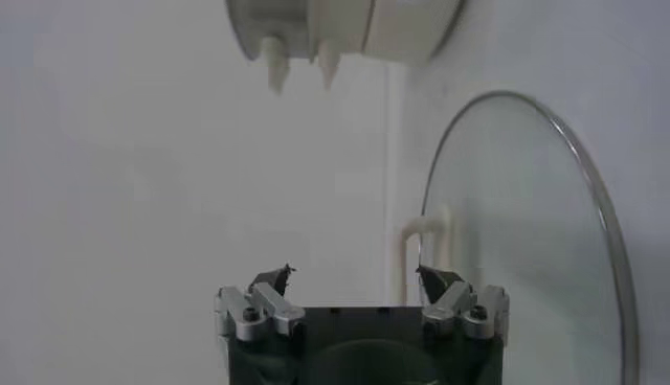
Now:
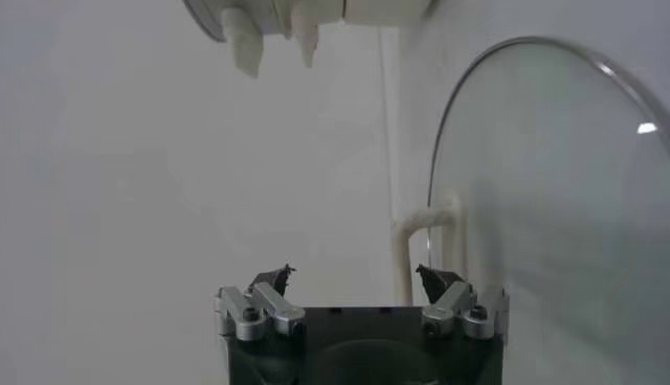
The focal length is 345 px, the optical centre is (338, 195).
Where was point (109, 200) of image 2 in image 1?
[126, 191]
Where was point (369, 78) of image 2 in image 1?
[375, 101]
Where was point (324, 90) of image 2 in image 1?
[334, 108]
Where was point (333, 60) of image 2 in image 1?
[345, 81]
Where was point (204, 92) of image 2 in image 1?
[224, 100]
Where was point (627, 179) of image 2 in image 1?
[568, 210]
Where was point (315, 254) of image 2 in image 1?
[313, 258]
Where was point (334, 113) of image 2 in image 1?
[341, 129]
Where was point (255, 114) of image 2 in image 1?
[269, 124]
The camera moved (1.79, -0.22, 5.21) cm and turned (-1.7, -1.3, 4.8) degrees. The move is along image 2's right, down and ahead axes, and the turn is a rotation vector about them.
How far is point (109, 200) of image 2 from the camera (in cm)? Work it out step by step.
In image 1: (126, 191)
Lens distortion: small
Corrected for the turn = (126, 191) rotated by (1.7, 1.3, -4.8) degrees = (137, 198)
Parallax in x = 137 - 109 = 28 px
Pixels from centre = 137 - 338 = -201 px
Depth = (focal length * move right - pixels from centre * move ahead) / parallax = (345 * 1.79 - (-201) * 5.21) / 28 = (617.55 - (-1047.21)) / 28 = 1664.76 / 28 = 59.5 cm
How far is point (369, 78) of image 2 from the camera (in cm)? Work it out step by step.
In image 1: (375, 101)
Lens distortion: small
Corrected for the turn = (375, 101) rotated by (1.7, 1.3, -4.8) degrees = (375, 87)
Parallax in y = 87 - 78 = 9 px, too small to triangulate
Estimated depth ≈ 61.3 cm
